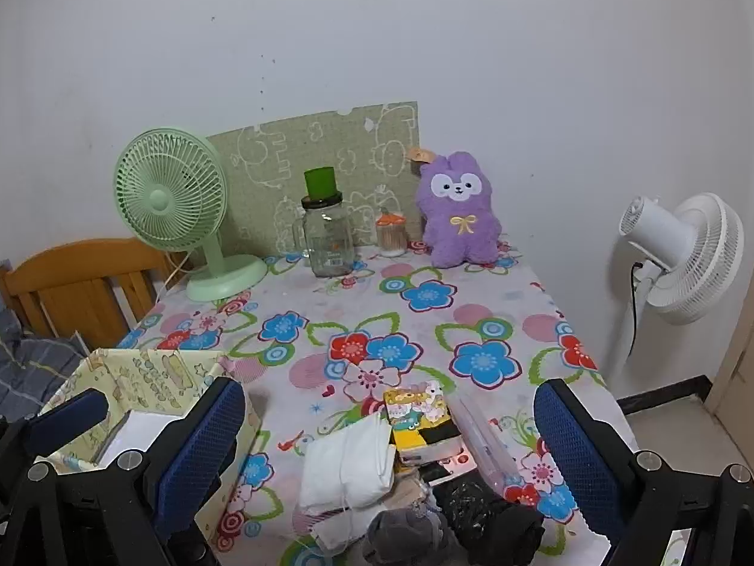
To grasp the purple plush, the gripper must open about 117 mm.
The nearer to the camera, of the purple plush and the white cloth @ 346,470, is the white cloth.
